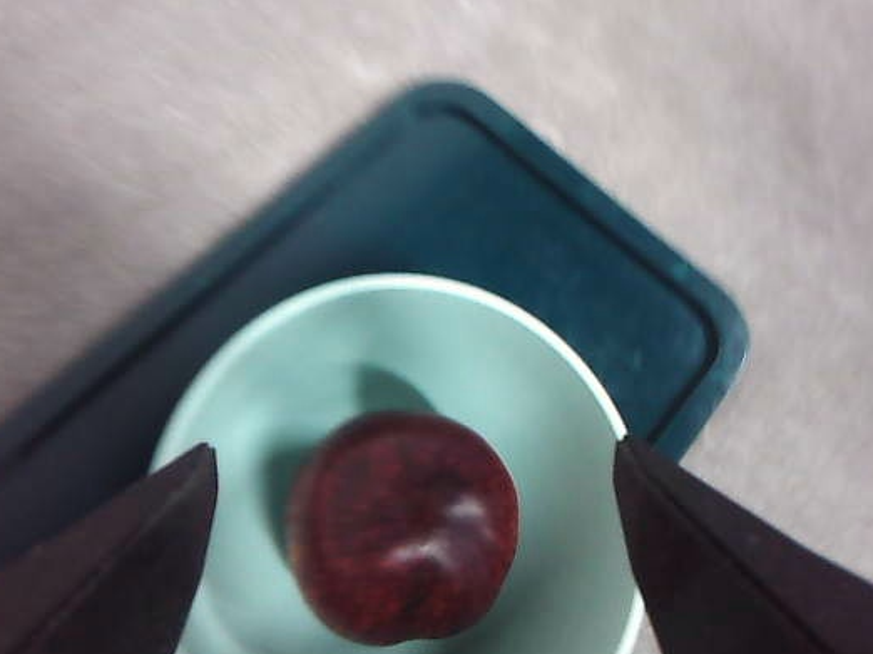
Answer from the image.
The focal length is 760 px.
Input: What's the grasp width for the plum?
Output: 5.9 cm.
